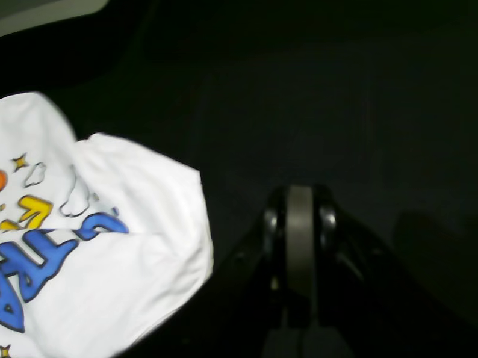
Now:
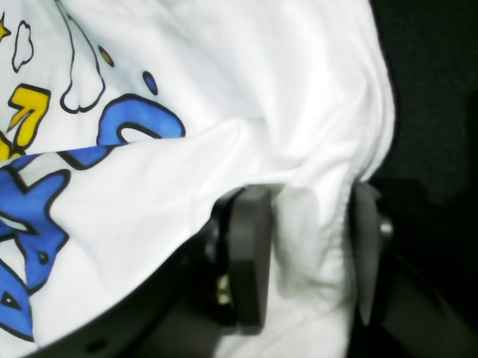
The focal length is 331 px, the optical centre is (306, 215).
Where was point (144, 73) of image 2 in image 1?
[114, 207]
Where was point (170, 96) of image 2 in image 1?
[124, 217]
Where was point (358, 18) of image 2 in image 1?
[196, 202]
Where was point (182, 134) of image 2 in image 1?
[127, 232]
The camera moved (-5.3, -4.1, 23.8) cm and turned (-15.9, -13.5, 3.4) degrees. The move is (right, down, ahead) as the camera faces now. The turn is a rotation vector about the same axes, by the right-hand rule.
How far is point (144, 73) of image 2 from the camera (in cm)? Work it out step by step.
Match in image 1: (114, 207)
Lens distortion: small
With the camera's turn undone = (114, 207) rotated by (15.9, 13.5, -3.4) degrees = (199, 126)
Disparity in x = 199 − 144 = 55 px
Pixels from centre = 199 − 306 = -107 px
Depth = (focal length × move right − pixels from centre × move ahead) / disparity = (331 × (-5.3) − (-107) × 23.8) / 55 = (-1754.3 − (-2546.6)) / 55 = 792.3 / 55 = 14.4 cm
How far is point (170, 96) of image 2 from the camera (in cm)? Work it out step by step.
Match in image 1: (124, 217)
Lens distortion: small
With the camera's turn undone = (124, 217) rotated by (15.9, 13.5, -3.4) degrees = (210, 135)
Disparity in x = 210 − 170 = 40 px
Pixels from centre = 210 − 306 = -96 px
Depth = (focal length × move right − pixels from centre × move ahead) / disparity = (331 × (-5.3) − (-96) × 23.8) / 40 = (-1754.3 − (-2284.8)) / 40 = 530.5 / 40 = 13.3 cm
